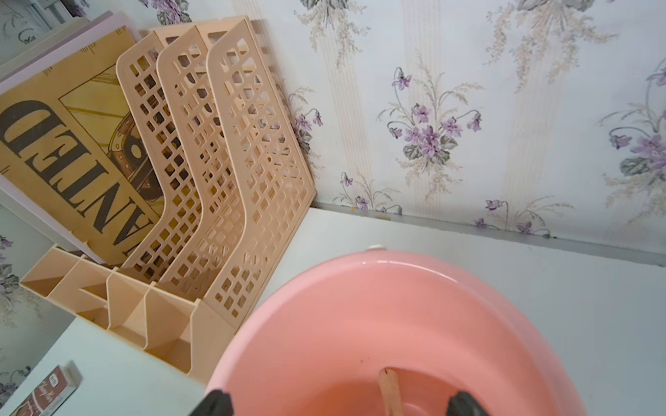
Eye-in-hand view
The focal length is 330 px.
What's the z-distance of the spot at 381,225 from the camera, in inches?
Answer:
19.6 in
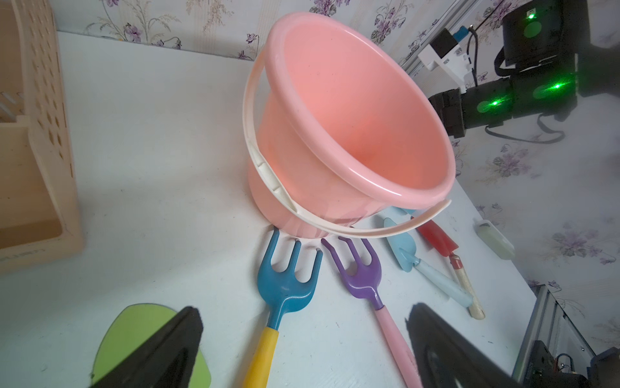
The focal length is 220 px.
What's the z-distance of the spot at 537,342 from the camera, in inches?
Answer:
18.3 in
